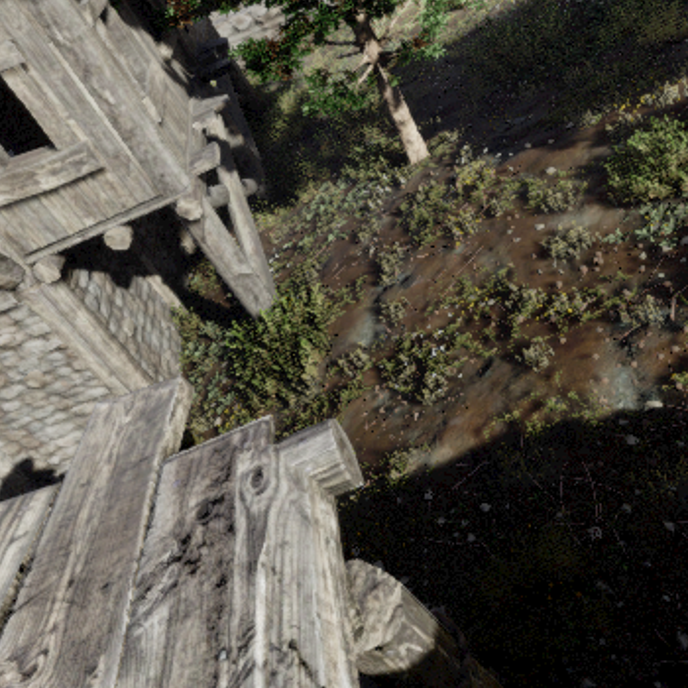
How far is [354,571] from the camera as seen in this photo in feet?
9.63

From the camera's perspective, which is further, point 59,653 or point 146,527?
point 146,527

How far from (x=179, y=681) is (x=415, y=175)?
974 centimetres

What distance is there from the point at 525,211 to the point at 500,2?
24.1 feet

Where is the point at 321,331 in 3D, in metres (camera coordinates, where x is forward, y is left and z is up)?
(8.82, 0.31, 0.20)

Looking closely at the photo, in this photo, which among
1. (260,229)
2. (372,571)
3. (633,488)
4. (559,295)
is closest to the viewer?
(372,571)

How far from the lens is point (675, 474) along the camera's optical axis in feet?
16.9

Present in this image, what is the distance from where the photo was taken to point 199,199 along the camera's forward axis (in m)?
7.72

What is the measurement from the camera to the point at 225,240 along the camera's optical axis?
8249mm

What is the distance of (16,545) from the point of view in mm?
2517

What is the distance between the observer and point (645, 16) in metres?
9.28

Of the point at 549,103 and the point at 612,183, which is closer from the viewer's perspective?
the point at 612,183

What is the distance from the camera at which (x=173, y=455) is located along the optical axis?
2.63 metres

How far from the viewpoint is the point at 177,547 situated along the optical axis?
2.16 m

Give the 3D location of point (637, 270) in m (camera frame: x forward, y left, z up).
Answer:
(6.72, -3.17, 0.81)

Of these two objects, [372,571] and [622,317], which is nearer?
[372,571]

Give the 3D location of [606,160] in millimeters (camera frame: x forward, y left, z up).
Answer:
(7852, -3333, 2349)

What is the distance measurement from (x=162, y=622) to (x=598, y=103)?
29.0ft

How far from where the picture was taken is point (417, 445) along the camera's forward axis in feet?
22.0

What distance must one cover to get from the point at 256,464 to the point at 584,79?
9373 mm

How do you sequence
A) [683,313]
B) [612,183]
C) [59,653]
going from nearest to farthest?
[59,653] < [683,313] < [612,183]

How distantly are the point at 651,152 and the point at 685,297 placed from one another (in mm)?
1887

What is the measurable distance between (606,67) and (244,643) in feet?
32.7
